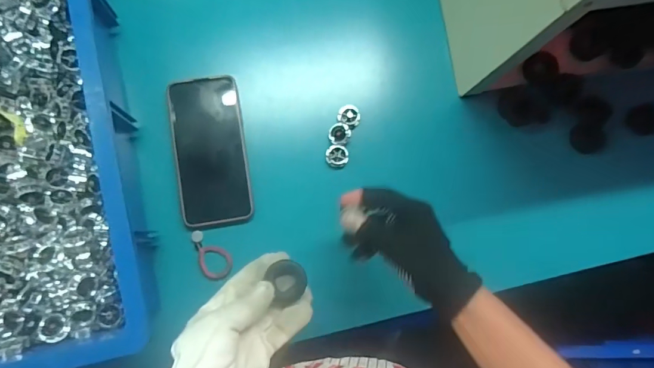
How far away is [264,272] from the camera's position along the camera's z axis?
39.1cm

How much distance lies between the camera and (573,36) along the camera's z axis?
54.9cm

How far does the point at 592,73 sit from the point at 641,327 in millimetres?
1691

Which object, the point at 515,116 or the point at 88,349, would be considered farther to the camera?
the point at 515,116

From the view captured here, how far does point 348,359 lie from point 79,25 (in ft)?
1.323

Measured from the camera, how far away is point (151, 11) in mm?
552

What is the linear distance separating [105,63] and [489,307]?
488 millimetres

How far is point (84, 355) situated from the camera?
36.4cm

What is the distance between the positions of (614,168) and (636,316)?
1599 millimetres

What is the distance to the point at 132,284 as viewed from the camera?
1.228 feet

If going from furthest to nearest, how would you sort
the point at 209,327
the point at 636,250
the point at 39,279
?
1. the point at 636,250
2. the point at 39,279
3. the point at 209,327

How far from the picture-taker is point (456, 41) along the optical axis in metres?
0.552

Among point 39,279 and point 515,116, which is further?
point 515,116

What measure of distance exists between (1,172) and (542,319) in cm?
219.5

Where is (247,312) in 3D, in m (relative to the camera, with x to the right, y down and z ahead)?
(-0.066, 0.106, 0.354)

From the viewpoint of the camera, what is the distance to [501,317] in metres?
0.338

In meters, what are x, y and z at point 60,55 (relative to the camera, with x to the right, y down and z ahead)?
(-0.265, -0.127, 0.427)

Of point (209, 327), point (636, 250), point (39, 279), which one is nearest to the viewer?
point (209, 327)

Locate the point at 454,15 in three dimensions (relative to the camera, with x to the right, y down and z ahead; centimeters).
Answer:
(16.4, -21.7, 55.4)

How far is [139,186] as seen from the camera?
1.639ft

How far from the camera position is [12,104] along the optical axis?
45.3 centimetres

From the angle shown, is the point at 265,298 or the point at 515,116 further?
the point at 515,116

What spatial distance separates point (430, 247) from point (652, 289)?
70.28 inches
